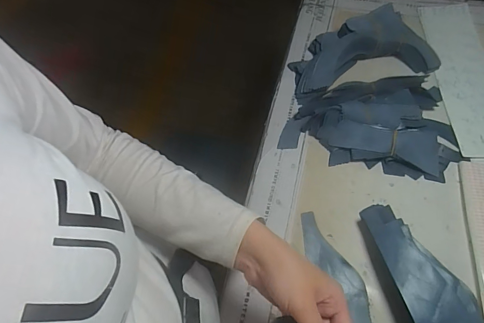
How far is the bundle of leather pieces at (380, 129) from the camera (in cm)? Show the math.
Opposite edges: (282, 130), (461, 158)
Real span ~ 26.9 cm
Span in pixels = sqrt((461 - 282)**2 + (158 - 130)**2) = 181 px
Focal length ~ 350 px
Distance from the camera = focal length * real span / span in pixels = 350 * 26.9 / 181 = 52.0 cm
